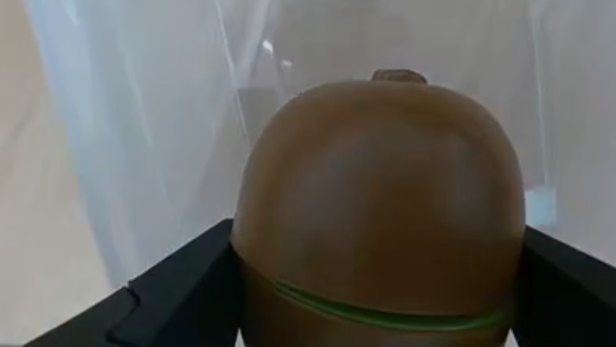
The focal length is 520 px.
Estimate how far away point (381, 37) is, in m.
0.138
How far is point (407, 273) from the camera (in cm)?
8.1
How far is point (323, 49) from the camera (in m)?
0.138
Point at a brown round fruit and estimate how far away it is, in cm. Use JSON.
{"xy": [379, 250], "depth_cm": 8.1}
